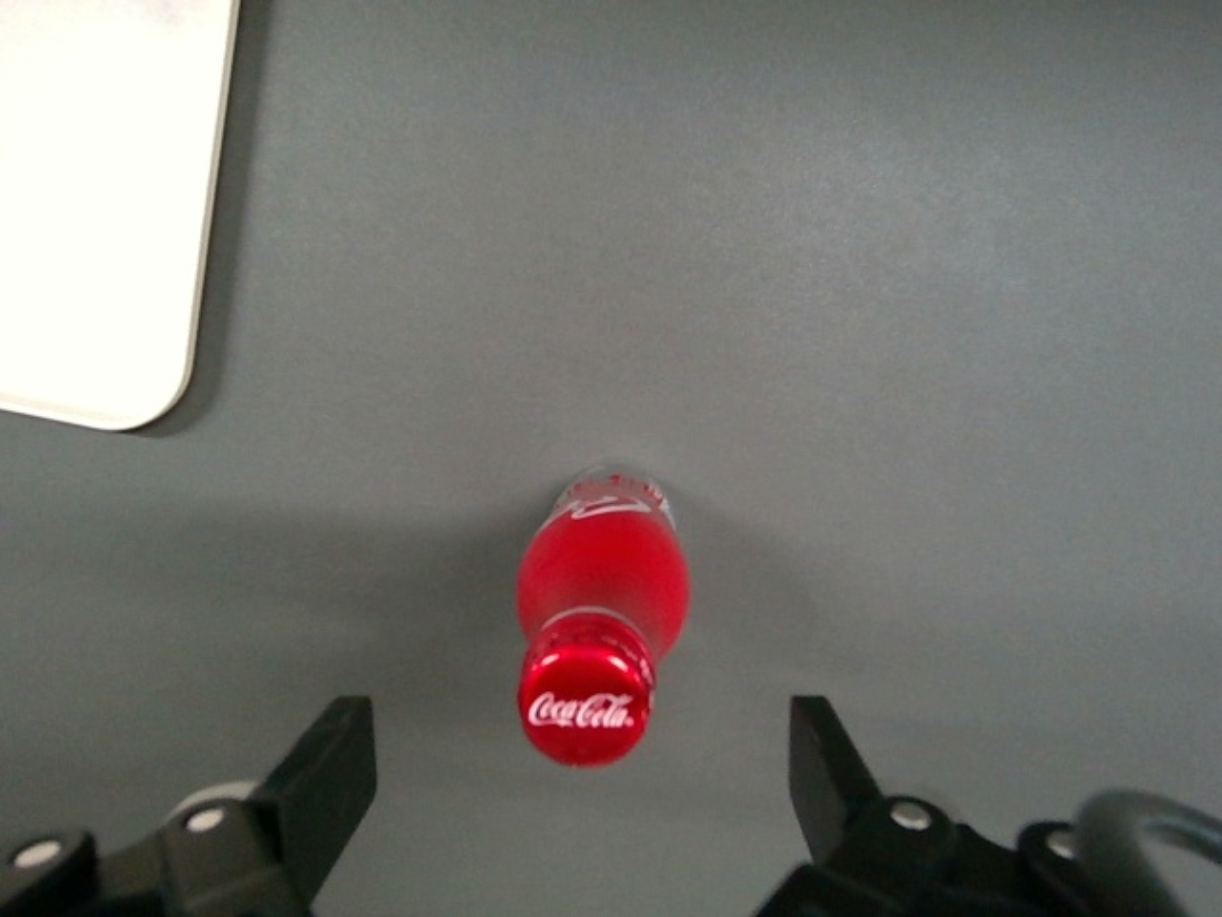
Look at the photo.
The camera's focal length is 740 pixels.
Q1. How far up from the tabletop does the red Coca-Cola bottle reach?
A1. about 18.6 centimetres

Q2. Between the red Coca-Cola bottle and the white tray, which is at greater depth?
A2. the white tray

